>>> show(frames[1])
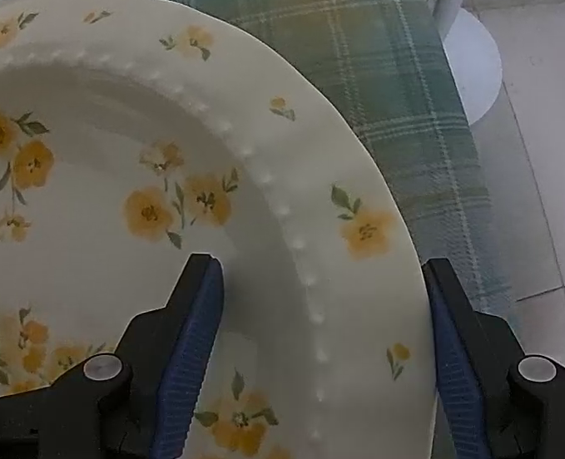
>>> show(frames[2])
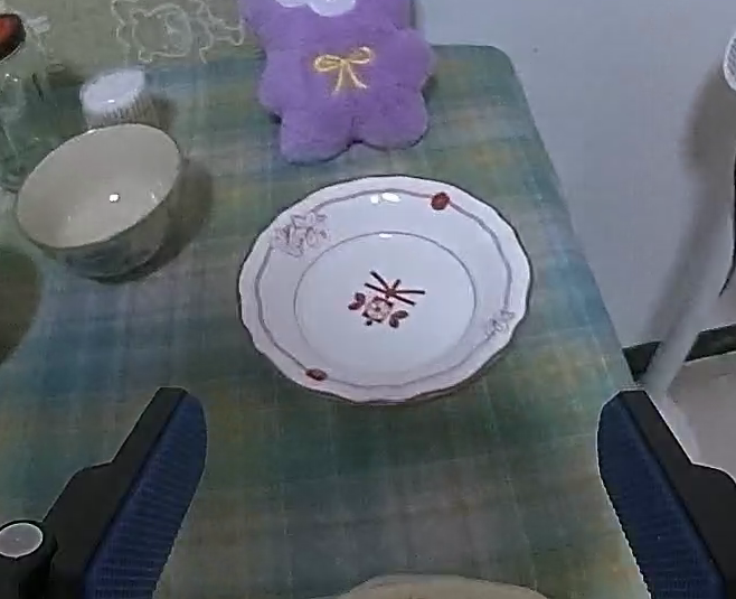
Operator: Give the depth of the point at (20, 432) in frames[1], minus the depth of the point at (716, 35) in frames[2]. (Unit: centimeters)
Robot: -57.9 centimeters
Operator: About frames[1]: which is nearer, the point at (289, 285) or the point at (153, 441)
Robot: The point at (153, 441)
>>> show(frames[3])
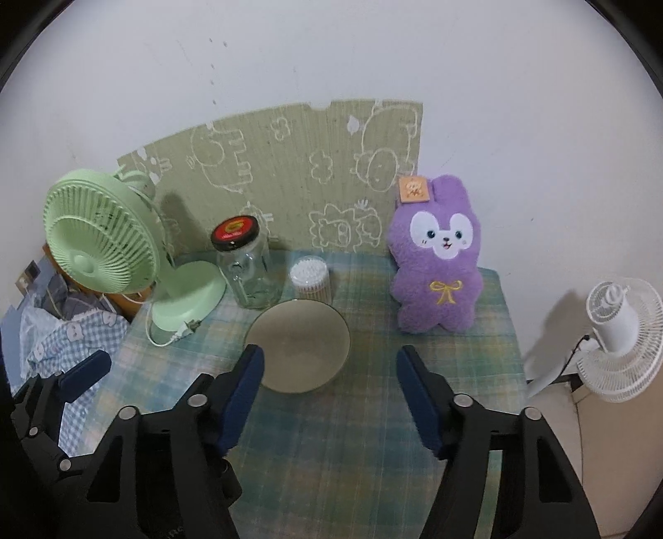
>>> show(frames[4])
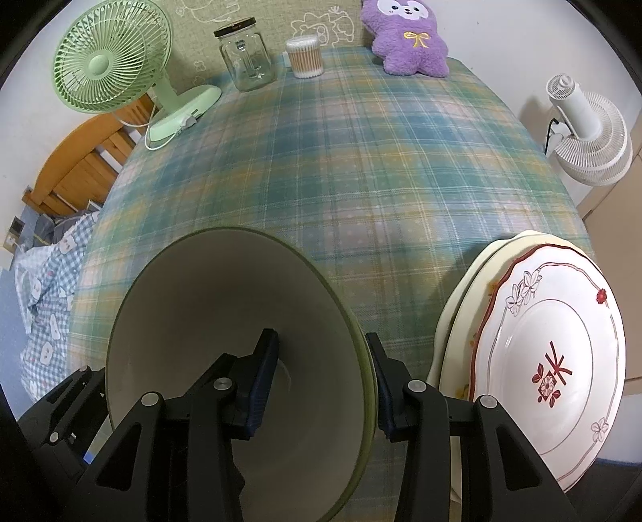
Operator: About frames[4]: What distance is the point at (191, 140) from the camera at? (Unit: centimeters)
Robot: 30.5 centimeters
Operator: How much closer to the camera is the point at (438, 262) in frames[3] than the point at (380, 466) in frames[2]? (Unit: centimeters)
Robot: 7.2 centimeters
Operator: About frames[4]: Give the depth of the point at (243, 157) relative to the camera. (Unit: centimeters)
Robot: 25.9 centimeters
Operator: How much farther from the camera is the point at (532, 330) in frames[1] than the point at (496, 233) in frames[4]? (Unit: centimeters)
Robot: 67.3 centimeters
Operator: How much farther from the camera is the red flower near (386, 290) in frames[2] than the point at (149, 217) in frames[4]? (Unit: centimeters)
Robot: 18.9 centimeters
